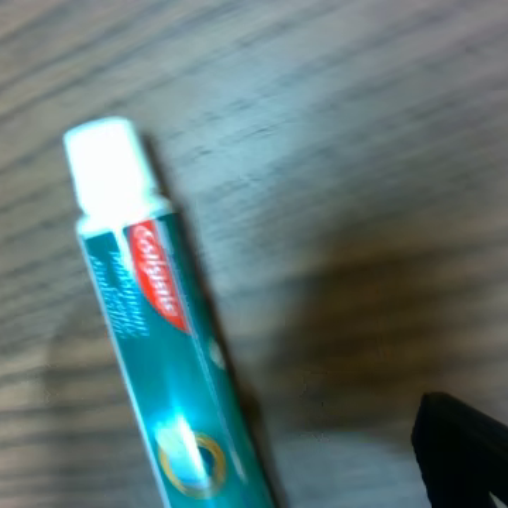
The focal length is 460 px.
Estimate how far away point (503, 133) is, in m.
0.098
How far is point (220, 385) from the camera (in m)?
0.100
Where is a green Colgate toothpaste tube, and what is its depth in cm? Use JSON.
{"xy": [209, 472], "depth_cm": 9.8}
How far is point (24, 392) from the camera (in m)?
0.125
